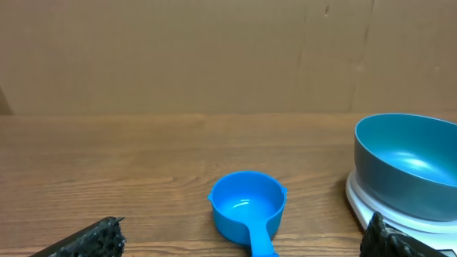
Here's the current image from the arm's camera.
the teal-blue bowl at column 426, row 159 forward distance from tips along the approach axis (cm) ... 24.2
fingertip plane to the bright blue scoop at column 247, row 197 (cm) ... 20.2
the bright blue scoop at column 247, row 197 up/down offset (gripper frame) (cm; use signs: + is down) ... 14.4
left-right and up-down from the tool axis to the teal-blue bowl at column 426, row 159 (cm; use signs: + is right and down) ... [25.6, 10.9]
